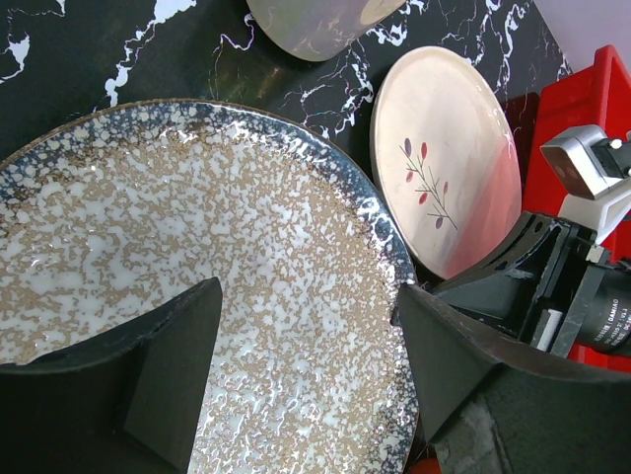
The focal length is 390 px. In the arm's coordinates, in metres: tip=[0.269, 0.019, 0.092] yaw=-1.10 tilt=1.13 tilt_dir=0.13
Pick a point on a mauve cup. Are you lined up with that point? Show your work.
Mauve cup: pixel (312, 30)
Going straight down, the gripper lands at: (233, 292)
Error right in the picture ≈ 0.029 m
Error up in the picture ≈ 0.154 m
Picture right, in the arm's axes = (cos(yaw), sin(yaw)) = (cos(-1.10), sin(-1.10)) = (0.454, -0.891)
Picture up, in the arm's axes = (-sin(yaw), cos(yaw)) = (0.891, 0.454)
Move = error right × picture right + error up × picture up = 0.029 × (0.454, -0.891) + 0.154 × (0.891, 0.454) = (0.150, 0.044) m
New position = tip + move = (0.269, 0.019) + (0.150, 0.044) = (0.419, 0.063) m
Distance to move = √(0.150² + 0.044²) = 0.156 m
Lined up (within 0.02 m)? 0.156 ≥ 0.02, so no
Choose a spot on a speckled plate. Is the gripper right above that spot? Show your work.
Speckled plate: pixel (143, 199)
Going straight down, the gripper lands at: (233, 292)
Error right in the picture ≈ -0.050 m
Error up in the picture ≈ 0.043 m
Picture right, in the arm's axes = (cos(yaw), sin(yaw)) = (cos(-1.10), sin(-1.10)) = (0.454, -0.891)
Picture up, in the arm's axes = (-sin(yaw), cos(yaw)) = (0.891, 0.454)
Move = error right × picture right + error up × picture up = -0.050 × (0.454, -0.891) + 0.043 × (0.891, 0.454) = (0.016, 0.064) m
New position = tip + move = (0.269, 0.019) + (0.016, 0.064) = (0.285, 0.083) m
Distance to move = √(0.016² + 0.064²) = 0.066 m
Lined up (within 0.02 m)? 0.066 ≥ 0.02, so no
